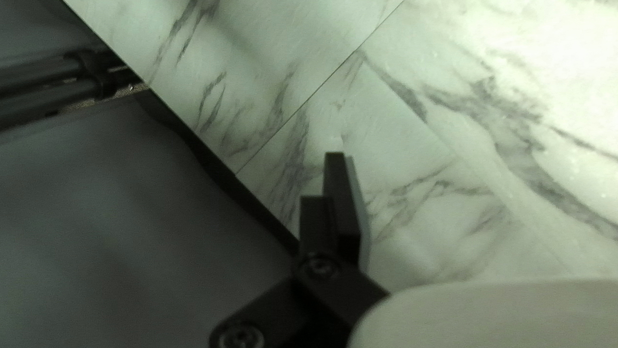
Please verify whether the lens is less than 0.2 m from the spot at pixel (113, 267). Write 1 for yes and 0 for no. 0
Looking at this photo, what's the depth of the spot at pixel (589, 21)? 33.7 cm
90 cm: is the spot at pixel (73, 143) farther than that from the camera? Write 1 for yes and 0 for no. 0
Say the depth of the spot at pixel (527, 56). 35.3 cm
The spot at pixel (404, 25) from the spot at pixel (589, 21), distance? 11.9 cm
